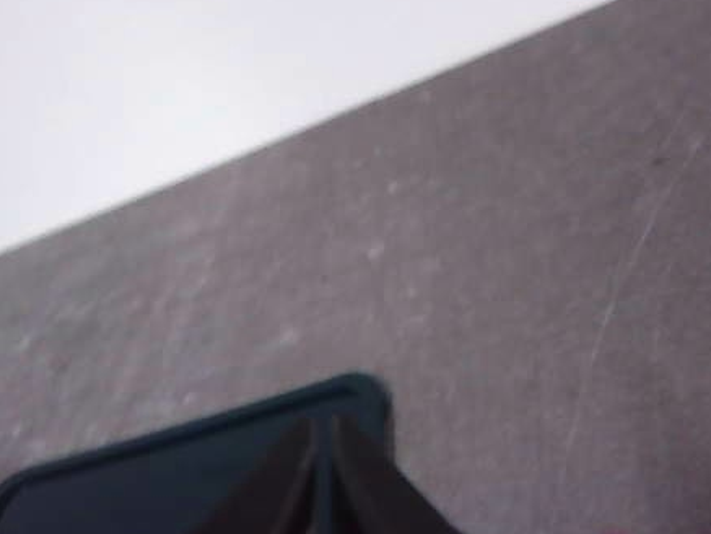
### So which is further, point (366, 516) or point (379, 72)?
point (379, 72)

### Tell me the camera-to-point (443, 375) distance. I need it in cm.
39.2

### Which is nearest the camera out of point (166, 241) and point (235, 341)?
point (235, 341)

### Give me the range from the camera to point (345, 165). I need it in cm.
64.0

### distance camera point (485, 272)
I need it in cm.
44.4

